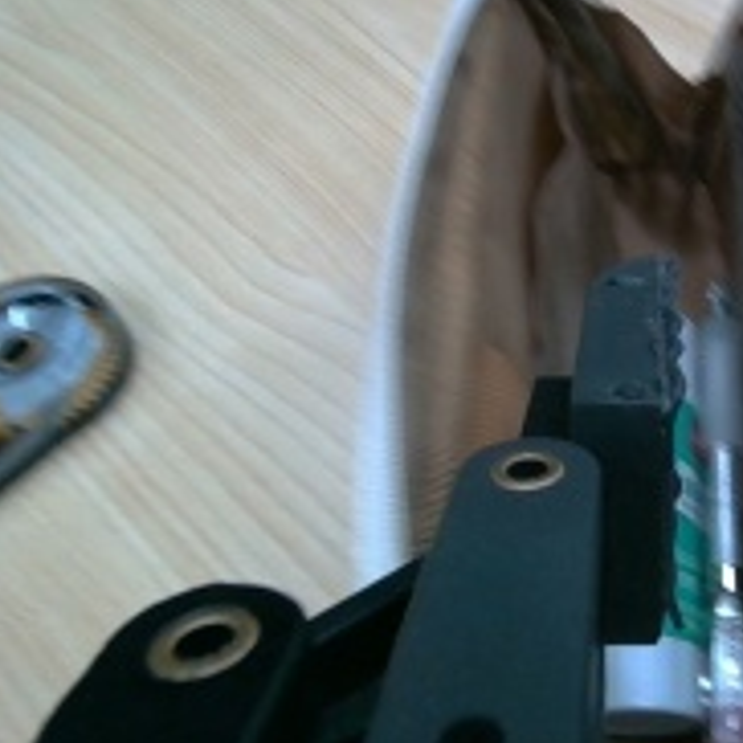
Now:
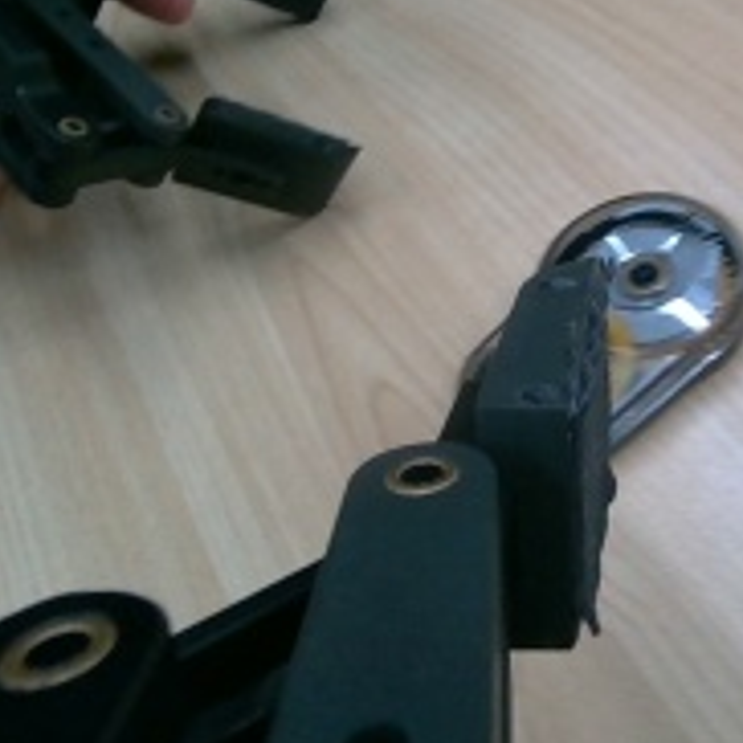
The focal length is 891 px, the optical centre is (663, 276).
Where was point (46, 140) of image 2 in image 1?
moved
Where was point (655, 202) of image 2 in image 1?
[40, 285]
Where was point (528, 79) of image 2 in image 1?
out of view
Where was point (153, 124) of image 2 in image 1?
moved
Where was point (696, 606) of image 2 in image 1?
[27, 629]
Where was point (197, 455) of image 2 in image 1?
out of view
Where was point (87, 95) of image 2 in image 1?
out of view
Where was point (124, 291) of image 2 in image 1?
out of view
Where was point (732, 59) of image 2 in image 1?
[174, 138]
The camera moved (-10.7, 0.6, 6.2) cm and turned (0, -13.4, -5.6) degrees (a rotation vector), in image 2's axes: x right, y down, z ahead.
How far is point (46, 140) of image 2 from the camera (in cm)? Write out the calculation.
In image 1: it moved, so can't triangulate
Estimated depth: about 18.2 cm
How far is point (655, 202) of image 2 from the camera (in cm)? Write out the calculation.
In image 1: (40, 285)
Lens distortion: small
With the camera's turn undone = (40, 285) rotated by (0, 13.4, 5.6) degrees = (312, 240)
Disparity in x = 312 - 655 = -343 px
Pixels from centre = 312 - 663 = -351 px
Depth = (focal length * move right - pixels from centre * move ahead) / disparity = (891 * (-10.7) - (-351) * 6.2) / (-343) = (-9533.7 - (-2176.2)) / (-343) = -7357.5 / (-343) = 21.5 cm
